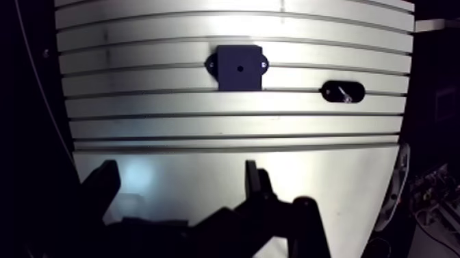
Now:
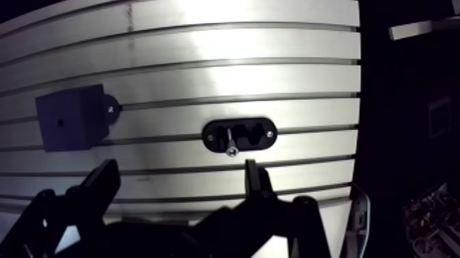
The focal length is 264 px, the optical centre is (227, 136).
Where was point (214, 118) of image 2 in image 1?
[329, 79]
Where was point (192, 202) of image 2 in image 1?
[306, 137]
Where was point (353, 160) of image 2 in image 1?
[402, 117]
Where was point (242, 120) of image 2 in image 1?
[346, 82]
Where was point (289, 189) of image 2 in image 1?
[364, 133]
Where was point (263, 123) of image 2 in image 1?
[358, 86]
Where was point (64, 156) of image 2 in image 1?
[208, 98]
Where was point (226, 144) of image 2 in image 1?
[340, 96]
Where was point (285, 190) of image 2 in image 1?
[362, 133]
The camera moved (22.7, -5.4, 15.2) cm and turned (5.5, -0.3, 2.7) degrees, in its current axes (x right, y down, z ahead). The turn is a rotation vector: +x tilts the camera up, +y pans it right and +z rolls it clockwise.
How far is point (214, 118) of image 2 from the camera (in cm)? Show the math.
Match in image 1: (329, 79)
Lens distortion: too large to triangulate
Depth by eye ≈ 36.1 cm
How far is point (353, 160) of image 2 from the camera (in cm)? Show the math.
Match in image 1: (402, 117)
Lens distortion: too large to triangulate
Depth by eye ≈ 39.1 cm
